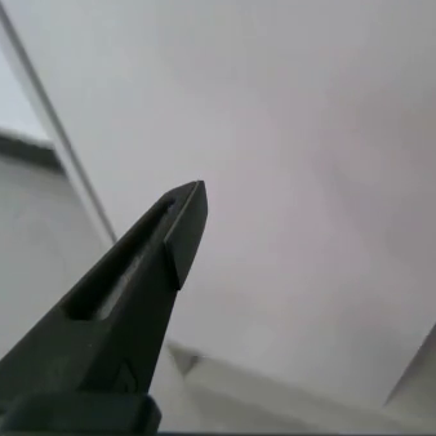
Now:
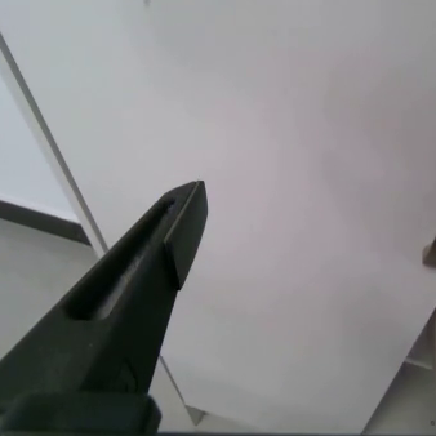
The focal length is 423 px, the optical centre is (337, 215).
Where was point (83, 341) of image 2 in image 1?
on the gripper
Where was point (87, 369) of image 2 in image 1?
on the gripper
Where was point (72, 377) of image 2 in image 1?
on the gripper
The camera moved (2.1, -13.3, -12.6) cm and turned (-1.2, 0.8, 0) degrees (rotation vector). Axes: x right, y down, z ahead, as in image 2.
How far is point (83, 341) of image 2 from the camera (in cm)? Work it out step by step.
Match in image 1: it moves with the camera, so can't triangulate
Estimated depth ≈ 7.0 cm
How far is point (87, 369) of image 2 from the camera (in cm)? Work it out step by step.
Match in image 1: it moves with the camera, so can't triangulate
Estimated depth ≈ 6.5 cm
